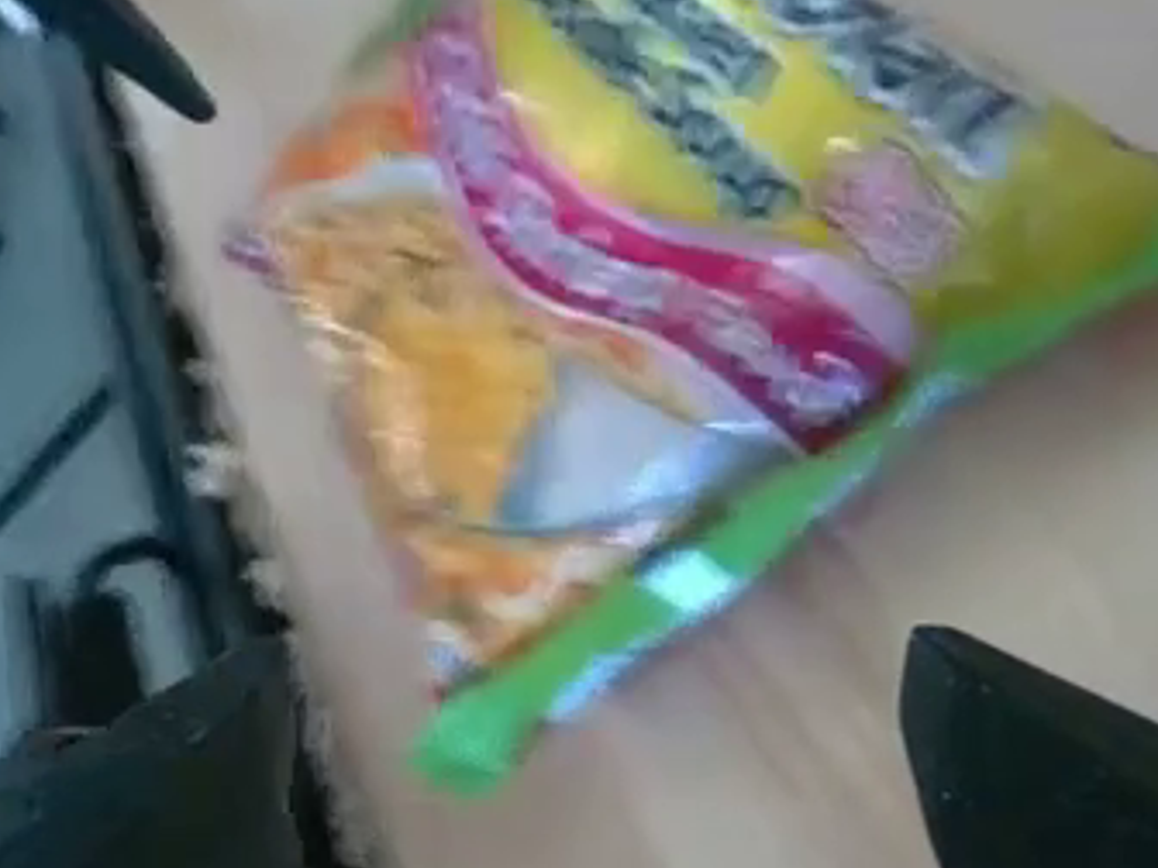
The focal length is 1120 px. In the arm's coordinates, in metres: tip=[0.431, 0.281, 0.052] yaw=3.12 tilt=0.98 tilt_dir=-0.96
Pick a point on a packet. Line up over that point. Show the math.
Packet: at (722, 287)
Going straight down, the gripper lands at: (843, 743)
Gap right in the image ≈ 0.006 m (measured in the arm's xy plane; from this camera angle, the point appears left of the landing spot)
Gap up in the image ≈ 0.051 m
Image right, in the arm's axes = (cos(yaw), sin(yaw)) = (cos(3.12), sin(3.12)) = (-1.000, 0.022)
Image up, in the arm's axes = (-sin(yaw), cos(yaw)) = (-0.022, -1.000)
Move = gap right · image right + gap up · image up = 0.006 · (-1.000, 0.022) + 0.051 · (-0.022, -1.000) = (-0.007, -0.051) m
Target = tip + move = (0.431, 0.281) + (-0.007, -0.051) = (0.424, 0.230) m
Distance to move = √((-0.007)² + (-0.051)²) = 0.051 m
Already lined up (within 0.02 m)? 0.051 ≥ 0.02, so no
